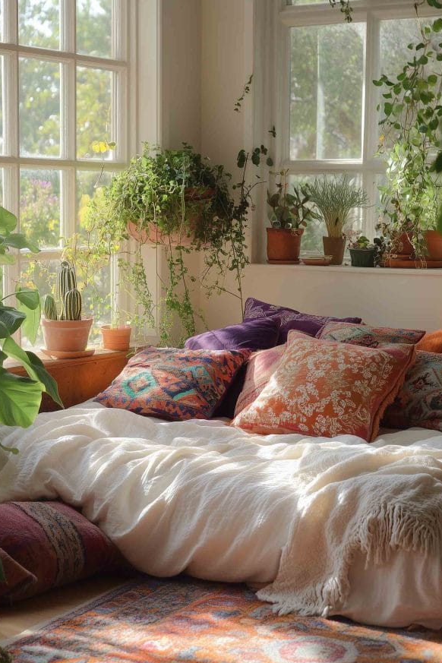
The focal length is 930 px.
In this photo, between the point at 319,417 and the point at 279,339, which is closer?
the point at 319,417

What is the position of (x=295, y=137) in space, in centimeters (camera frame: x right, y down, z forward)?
(40, -104, 502)

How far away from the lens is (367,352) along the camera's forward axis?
3.69m

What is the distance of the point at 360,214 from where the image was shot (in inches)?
193

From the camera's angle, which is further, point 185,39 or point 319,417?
point 185,39

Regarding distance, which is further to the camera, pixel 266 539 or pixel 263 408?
pixel 263 408

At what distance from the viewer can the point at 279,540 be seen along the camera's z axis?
9.51 ft

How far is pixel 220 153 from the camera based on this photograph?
5067mm

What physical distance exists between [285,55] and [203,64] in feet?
1.53

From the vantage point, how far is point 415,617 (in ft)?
8.71

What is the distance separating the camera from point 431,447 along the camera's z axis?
323 centimetres

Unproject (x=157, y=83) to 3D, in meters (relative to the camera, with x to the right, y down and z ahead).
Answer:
(-0.33, -1.29, 4.83)

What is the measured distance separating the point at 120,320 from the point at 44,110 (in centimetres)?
114

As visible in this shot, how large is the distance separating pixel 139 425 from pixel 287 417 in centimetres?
60

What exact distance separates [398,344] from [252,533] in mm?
1254

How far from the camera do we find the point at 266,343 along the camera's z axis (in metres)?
4.33

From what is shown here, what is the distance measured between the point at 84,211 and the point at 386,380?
187 cm

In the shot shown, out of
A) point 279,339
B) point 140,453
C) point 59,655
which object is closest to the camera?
point 59,655

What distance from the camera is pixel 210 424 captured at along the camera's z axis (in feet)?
12.6

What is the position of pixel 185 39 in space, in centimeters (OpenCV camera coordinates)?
(-19, -156, 498)

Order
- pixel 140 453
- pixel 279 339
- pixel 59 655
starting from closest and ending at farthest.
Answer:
1. pixel 59 655
2. pixel 140 453
3. pixel 279 339

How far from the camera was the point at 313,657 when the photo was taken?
8.14ft

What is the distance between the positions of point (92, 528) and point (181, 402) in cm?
93
